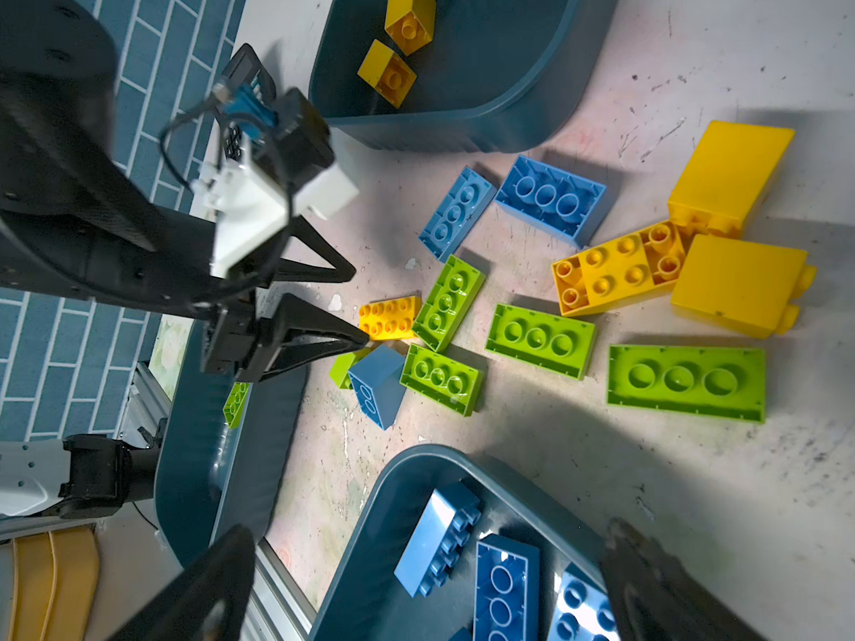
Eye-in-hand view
Q: If the picture were mirrored vertically, on which side of the small light blue brick at (450, 514) would the green brick at (711, 382) show up, left or right?
A: right
Q: Reading the picture downward from its upper edge, which comes last, the green brick at (711, 382) or the small light blue brick at (450, 514)?
A: the small light blue brick
Q: In photo terms, if a rope tied to the green brick at (711, 382) is pulled leftwards, does the green brick at (711, 382) move away from the centre or toward the centre?
A: toward the centre
